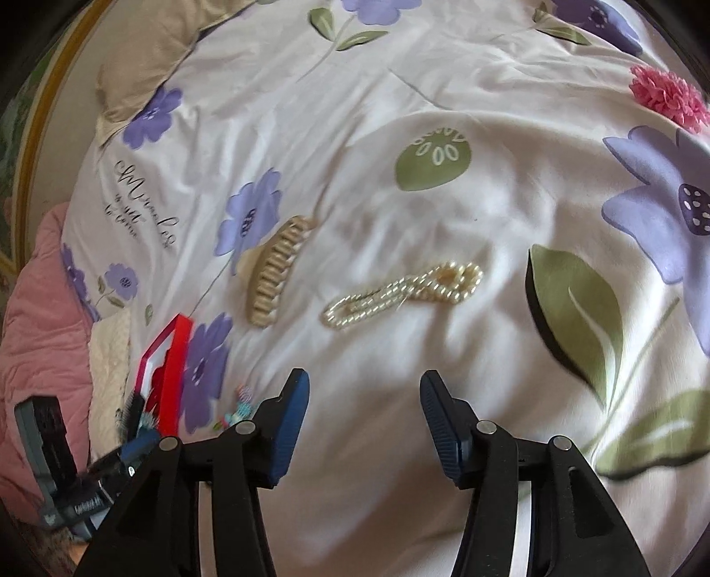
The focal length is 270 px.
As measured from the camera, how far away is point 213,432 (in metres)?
0.248

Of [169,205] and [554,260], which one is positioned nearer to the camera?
[554,260]

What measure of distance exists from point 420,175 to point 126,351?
2.704ft

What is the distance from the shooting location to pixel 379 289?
18.0 cm

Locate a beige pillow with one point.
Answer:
[146,57]

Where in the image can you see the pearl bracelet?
(403, 288)

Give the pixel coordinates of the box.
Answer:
(168, 368)

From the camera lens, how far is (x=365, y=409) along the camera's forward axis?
144 mm

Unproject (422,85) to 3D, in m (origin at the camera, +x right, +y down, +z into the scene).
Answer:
(0.080, -0.282, 0.261)

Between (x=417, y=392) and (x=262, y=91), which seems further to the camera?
(x=262, y=91)

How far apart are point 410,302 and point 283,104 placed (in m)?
0.431

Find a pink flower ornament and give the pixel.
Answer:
(665,95)

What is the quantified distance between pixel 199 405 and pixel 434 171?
35.1cm

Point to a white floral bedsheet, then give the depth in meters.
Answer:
(399,88), 0.282 meters

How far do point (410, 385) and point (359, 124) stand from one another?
29.2cm

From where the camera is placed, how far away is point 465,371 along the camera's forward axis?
118mm

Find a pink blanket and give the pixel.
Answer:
(40, 328)

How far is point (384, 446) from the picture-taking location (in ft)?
0.391

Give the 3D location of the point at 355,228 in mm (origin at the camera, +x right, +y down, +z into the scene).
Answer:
(-4, -64, 223)

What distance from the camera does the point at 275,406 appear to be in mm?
94

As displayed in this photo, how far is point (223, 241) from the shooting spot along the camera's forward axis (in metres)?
0.399

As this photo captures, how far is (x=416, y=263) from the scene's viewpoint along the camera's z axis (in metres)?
0.170

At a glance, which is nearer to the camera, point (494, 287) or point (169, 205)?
point (494, 287)
